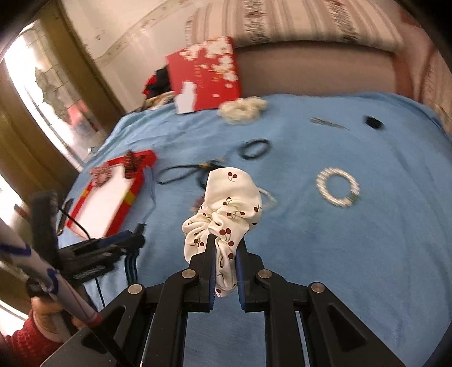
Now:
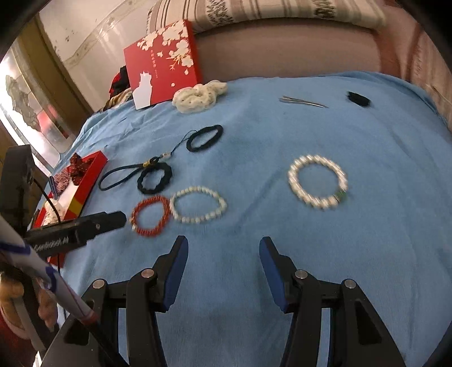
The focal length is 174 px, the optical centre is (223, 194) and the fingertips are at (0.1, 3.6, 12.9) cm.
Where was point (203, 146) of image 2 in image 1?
[253, 155]
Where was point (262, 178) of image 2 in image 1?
[299, 183]
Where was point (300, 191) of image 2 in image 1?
[324, 193]
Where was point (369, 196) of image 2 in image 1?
[374, 201]
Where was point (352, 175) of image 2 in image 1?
[363, 184]
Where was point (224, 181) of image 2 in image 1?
[271, 184]
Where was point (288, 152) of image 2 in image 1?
[317, 165]
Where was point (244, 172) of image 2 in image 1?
[285, 177]
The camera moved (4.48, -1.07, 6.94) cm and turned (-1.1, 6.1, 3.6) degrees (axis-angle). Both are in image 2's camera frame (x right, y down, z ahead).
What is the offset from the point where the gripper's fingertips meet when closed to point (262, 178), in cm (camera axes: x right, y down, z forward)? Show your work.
Same point in image 1: (299, 183)
Lens distortion: too large to triangulate
Depth by eye ≈ 18.4 cm
Right of the camera ≈ 4.3 cm
Down from the camera ≈ -1.7 cm
From the fingertips = (right, down, depth) - fingertips = (4.3, -1.7, 18.4) - (0.1, 3.6, 12.9) = (4.2, -5.3, 5.5) cm
If I closed now, would that point be between the fingertips? no
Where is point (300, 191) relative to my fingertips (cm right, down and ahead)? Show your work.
Same point in image 1: (324, 193)
Lens distortion: too large to triangulate
Depth by eye ≈ 16.0 cm
Right of the camera ≈ 7.6 cm
Down from the camera ≈ -0.3 cm
From the fingertips = (right, down, depth) - fingertips = (7.6, -0.3, 16.0) - (0.1, 3.6, 12.9) = (7.5, -3.9, 3.1) cm
If I closed now, would that point be between the fingertips? no
